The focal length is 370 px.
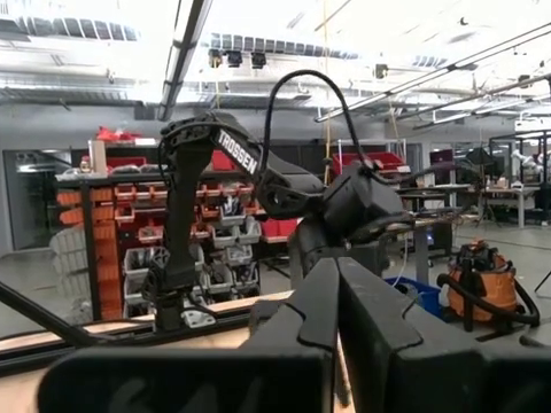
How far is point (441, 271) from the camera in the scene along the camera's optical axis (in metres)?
3.387

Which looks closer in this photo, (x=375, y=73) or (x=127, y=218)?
(x=127, y=218)

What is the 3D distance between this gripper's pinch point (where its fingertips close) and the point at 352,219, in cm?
28.8

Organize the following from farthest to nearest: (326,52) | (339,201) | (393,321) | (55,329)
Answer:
(326,52) > (55,329) > (339,201) > (393,321)

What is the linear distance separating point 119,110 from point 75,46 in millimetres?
1437

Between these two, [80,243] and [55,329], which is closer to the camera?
[55,329]

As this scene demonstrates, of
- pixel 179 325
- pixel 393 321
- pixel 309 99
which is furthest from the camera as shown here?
pixel 309 99

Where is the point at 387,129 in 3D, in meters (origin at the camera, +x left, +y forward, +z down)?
(-1.623, 5.297, -1.121)

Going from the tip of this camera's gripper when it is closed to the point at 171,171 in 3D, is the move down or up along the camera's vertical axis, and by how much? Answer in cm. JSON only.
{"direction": "up", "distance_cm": 7.6}

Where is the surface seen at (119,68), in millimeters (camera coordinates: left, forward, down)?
(1843, 4521, -1645)

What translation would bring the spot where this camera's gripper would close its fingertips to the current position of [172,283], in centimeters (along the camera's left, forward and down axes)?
(20.2, 57.6, 12.1)

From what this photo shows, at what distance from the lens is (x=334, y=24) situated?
4172 millimetres

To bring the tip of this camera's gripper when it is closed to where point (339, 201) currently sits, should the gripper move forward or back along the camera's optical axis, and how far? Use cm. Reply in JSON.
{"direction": "forward", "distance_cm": 28.7}

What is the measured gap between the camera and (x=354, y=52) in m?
4.594

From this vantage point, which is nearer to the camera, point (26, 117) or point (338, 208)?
point (338, 208)

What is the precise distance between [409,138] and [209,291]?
411.7 centimetres

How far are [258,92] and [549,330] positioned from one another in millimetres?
4139

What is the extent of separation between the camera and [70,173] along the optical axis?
8.240 feet

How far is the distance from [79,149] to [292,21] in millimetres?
3464

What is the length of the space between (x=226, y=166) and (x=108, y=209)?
0.804 meters

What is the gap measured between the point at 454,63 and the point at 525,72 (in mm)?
1216

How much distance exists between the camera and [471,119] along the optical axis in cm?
532.5

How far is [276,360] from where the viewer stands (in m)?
0.035

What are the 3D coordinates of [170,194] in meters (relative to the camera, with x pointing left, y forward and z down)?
(0.177, 0.643, -0.020)

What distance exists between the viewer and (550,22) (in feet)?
12.746

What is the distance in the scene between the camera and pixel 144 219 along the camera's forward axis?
2260mm

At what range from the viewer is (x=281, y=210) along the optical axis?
1.449 feet
